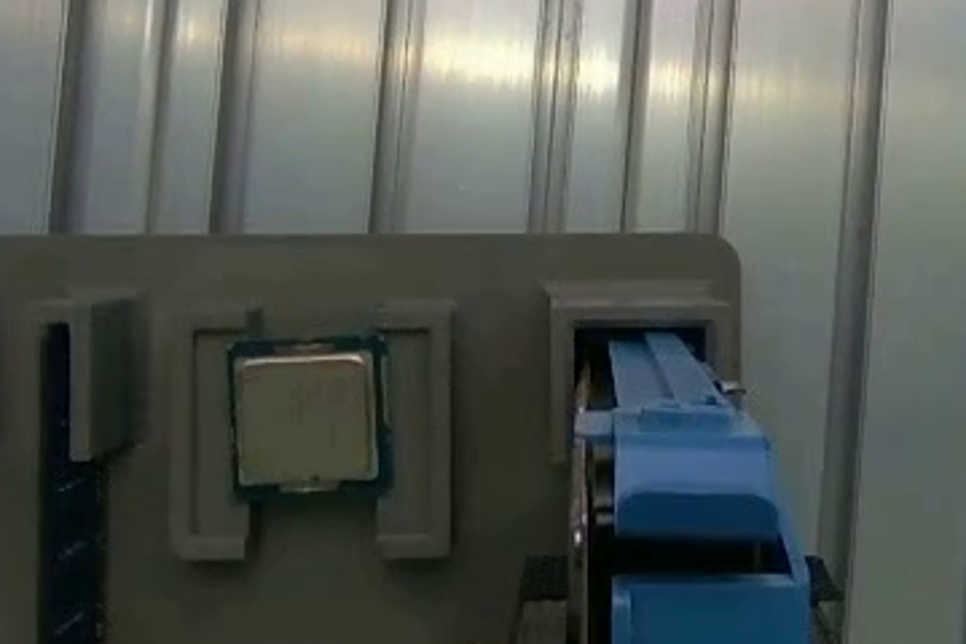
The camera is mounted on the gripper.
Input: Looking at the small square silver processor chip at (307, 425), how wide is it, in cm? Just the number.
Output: 3.2
